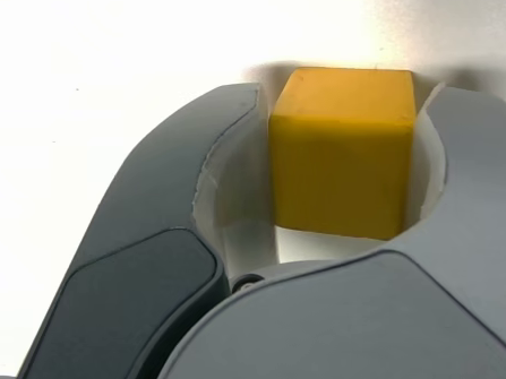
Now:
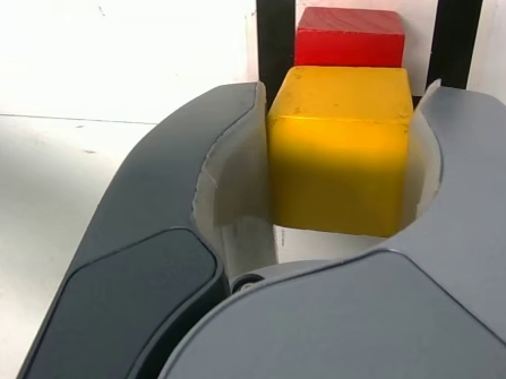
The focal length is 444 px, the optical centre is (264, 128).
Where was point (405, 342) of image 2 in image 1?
on the gripper
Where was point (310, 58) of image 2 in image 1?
moved
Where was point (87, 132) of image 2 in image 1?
out of view
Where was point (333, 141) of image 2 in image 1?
moved
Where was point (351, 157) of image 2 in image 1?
moved
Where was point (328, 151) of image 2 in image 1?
moved
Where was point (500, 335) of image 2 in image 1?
on the gripper
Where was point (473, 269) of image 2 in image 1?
on the gripper
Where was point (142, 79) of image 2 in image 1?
out of view
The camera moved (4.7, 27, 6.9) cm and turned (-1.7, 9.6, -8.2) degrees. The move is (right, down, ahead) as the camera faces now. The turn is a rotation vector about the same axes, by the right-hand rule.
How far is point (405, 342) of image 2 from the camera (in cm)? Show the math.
In image 1: it moves with the camera, so can't triangulate
Depth by eye ≈ 5.2 cm
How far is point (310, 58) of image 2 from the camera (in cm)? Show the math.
In image 1: it moved, so can't triangulate
Depth by eye ≈ 16.2 cm
